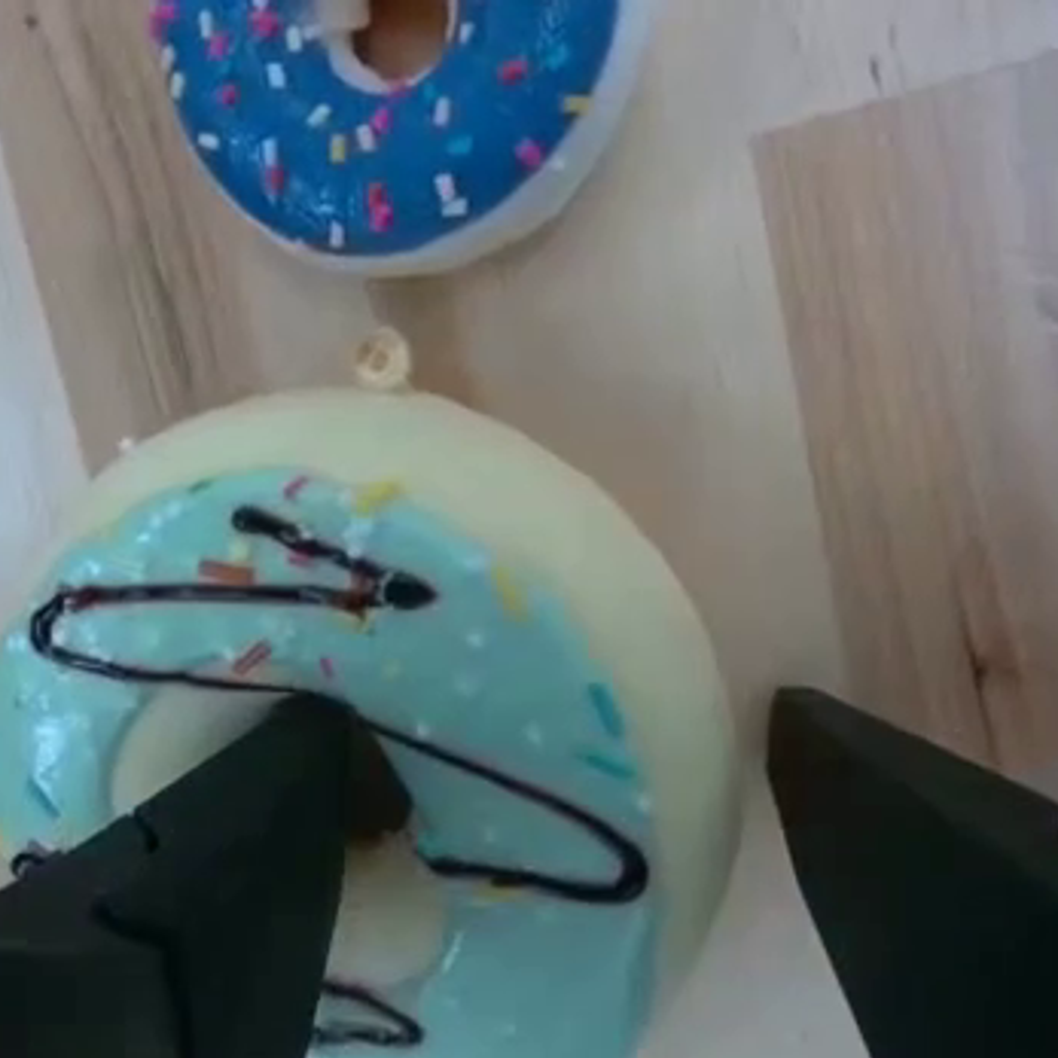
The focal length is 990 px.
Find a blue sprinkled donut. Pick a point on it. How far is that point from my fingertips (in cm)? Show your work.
Where the fingertips would meet: at (572, 725), depth ≈ 10.9 cm
Blue sprinkled donut: at (391, 111), depth ≈ 9.1 cm
Ahead = object depth - fingertip depth = 9.1 - 10.9 = -1.8 cm
Right of the fingertips ≈ -1.8 cm
Down from the fingertips ≈ -5.9 cm
Total distance = sqrt(ahead^2 + right^2 + down^2) = sqrt((-1.8)^2 + (-1.8)^2 + (-5.9)^2) = 6.4 cm
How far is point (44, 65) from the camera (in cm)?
11.6
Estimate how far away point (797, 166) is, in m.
0.099
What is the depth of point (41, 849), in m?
0.101
